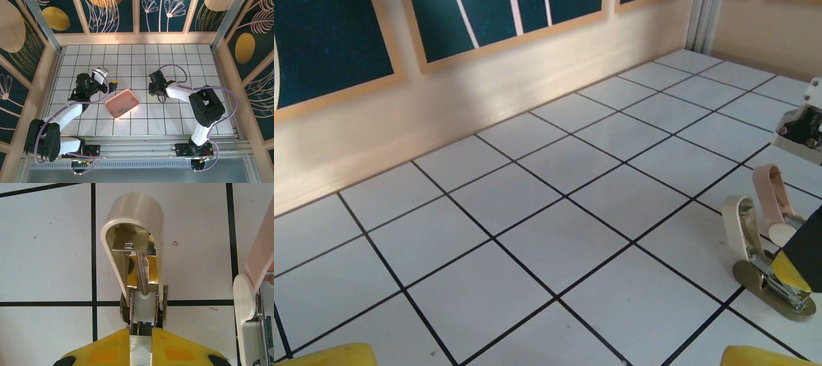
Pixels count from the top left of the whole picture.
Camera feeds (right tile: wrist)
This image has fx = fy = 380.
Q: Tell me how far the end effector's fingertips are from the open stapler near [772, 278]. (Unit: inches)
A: 11.3 in.
